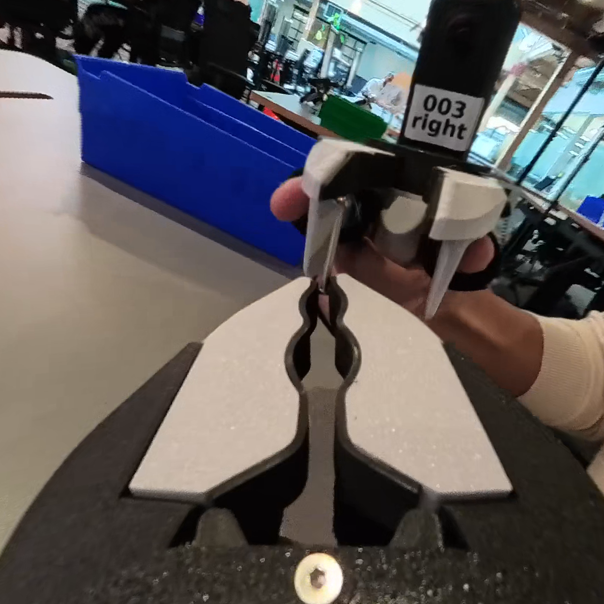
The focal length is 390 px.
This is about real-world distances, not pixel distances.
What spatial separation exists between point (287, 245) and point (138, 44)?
3776 mm

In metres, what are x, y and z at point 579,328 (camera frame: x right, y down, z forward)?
(0.268, 0.025, 0.359)

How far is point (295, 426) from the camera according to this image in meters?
0.074

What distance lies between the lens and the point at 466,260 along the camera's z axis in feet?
0.645

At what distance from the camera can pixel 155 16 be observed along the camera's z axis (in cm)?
312.1

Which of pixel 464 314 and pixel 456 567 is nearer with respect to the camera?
pixel 456 567

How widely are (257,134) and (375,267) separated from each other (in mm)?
428

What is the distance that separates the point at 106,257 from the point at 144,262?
0.029 metres

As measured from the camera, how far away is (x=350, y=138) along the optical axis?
1.679 meters

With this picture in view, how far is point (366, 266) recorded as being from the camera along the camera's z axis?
8.67 inches

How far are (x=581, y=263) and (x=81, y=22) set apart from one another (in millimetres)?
4138

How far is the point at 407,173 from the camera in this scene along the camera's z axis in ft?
0.661

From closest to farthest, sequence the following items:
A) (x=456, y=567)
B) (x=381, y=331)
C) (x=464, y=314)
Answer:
(x=456, y=567) → (x=381, y=331) → (x=464, y=314)

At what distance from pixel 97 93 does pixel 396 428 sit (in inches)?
17.93

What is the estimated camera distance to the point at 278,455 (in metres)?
0.069

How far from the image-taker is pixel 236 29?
2305 millimetres

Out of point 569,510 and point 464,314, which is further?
point 464,314

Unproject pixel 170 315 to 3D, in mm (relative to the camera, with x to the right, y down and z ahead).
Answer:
(-97, 11, 298)

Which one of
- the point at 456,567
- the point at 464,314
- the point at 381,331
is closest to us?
the point at 456,567

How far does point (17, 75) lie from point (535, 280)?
3.539 meters

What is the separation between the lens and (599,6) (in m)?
4.794

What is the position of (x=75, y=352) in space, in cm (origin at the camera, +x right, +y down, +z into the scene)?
(-13.3, 3.0, 23.8)

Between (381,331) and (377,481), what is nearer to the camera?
(377,481)
